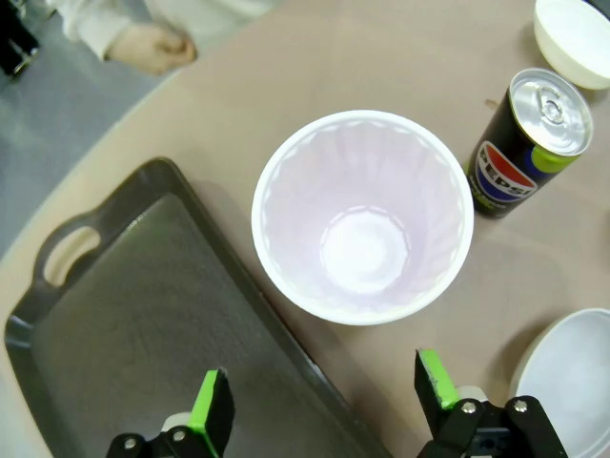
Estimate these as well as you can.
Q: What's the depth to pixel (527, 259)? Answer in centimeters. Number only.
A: 22.4
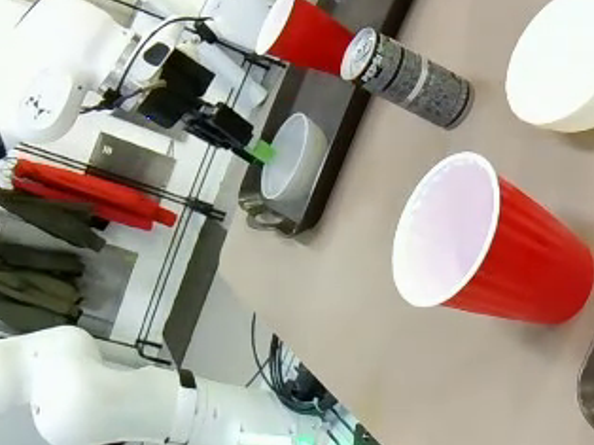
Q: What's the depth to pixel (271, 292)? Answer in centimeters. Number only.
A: 88.0
